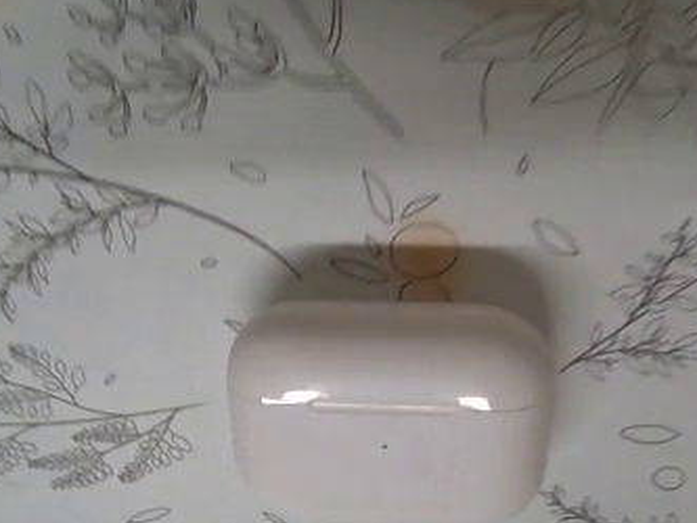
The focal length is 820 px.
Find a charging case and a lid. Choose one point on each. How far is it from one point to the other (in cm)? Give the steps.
Charging case: pixel (379, 413), depth ≈ 14.3 cm
Lid: pixel (310, 354), depth ≈ 14.2 cm
Offset across the image ≈ 1.6 cm
Depth offset = 14.3 - 14.2 = 0.1 cm
Distance = sqrt(offset across the image^2 + depth offset^2) = sqrt(1.6^2 + 0.1^2) = 1.6 cm
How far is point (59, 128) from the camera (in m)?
0.150
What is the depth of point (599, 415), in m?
0.163
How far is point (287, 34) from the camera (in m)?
0.142
